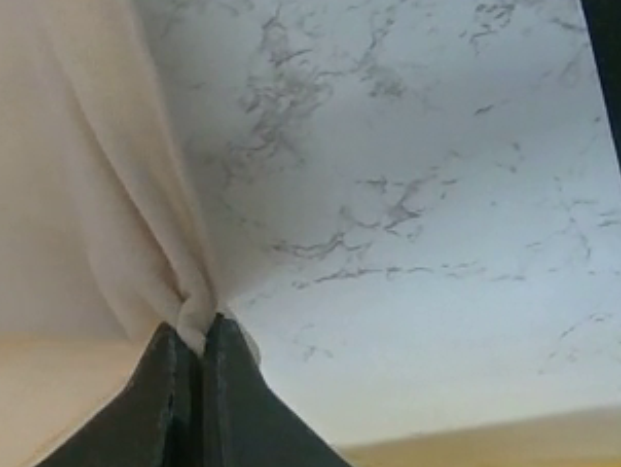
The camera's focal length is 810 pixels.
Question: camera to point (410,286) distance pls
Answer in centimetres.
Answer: The camera is 23.9 centimetres from point (410,286).

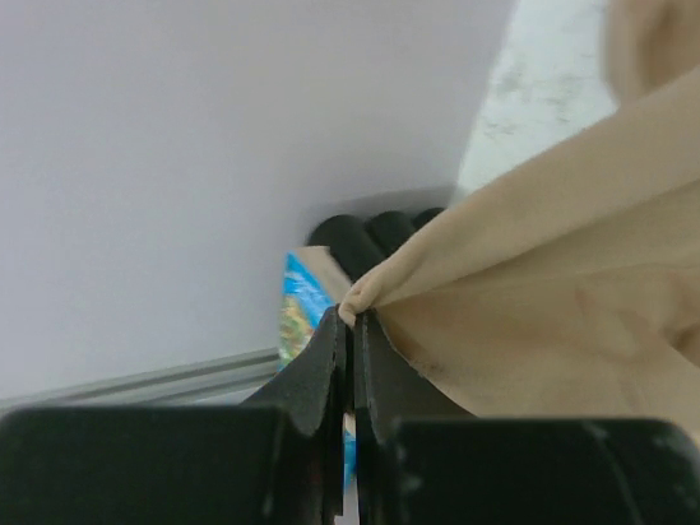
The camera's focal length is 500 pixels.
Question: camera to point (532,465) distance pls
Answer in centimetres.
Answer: The camera is 3.2 centimetres from point (532,465).

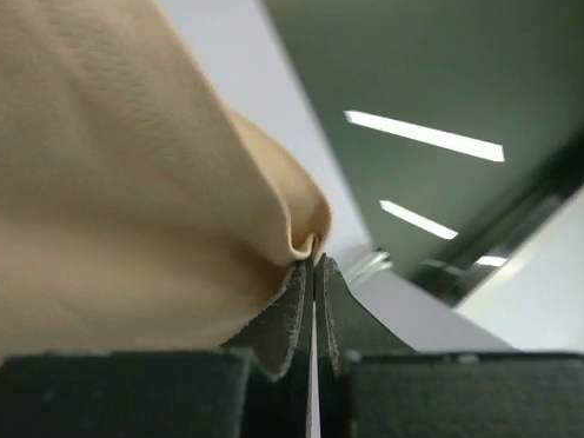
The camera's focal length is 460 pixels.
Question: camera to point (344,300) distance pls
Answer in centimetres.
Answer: The camera is 10.5 centimetres from point (344,300).

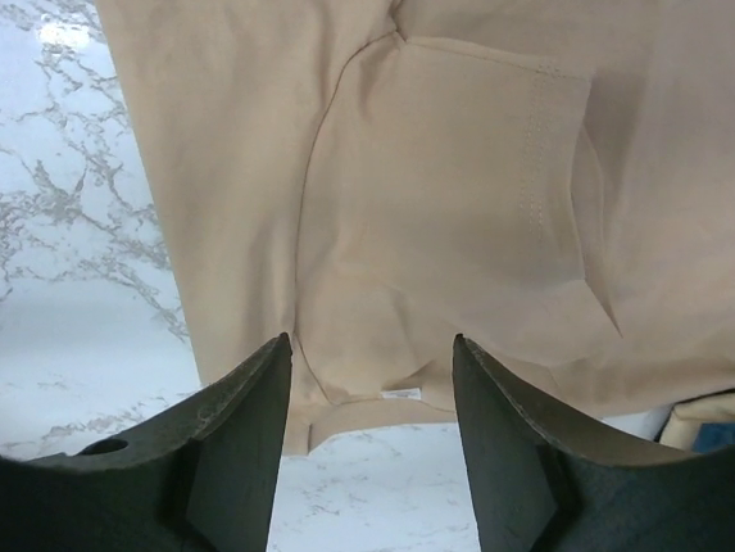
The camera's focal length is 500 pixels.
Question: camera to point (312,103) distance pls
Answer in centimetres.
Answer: The camera is 21.1 centimetres from point (312,103).

